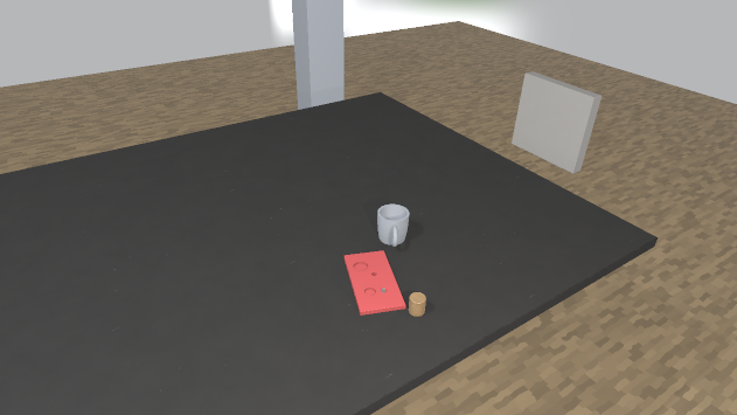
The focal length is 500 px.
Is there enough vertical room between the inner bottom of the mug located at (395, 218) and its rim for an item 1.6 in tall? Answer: yes
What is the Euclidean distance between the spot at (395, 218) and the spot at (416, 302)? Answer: 11.2 in
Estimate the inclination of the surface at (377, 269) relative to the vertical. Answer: 88 deg
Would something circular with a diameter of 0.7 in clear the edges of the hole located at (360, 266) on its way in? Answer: yes
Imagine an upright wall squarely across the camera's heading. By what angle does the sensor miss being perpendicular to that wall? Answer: 57 deg
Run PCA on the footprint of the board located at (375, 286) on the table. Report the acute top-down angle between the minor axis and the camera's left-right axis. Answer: 13 deg
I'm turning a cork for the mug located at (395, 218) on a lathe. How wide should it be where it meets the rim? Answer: 2.4 in
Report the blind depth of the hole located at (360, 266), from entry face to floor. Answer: 0.2 in
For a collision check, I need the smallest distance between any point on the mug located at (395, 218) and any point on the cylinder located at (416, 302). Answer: 6.2 in
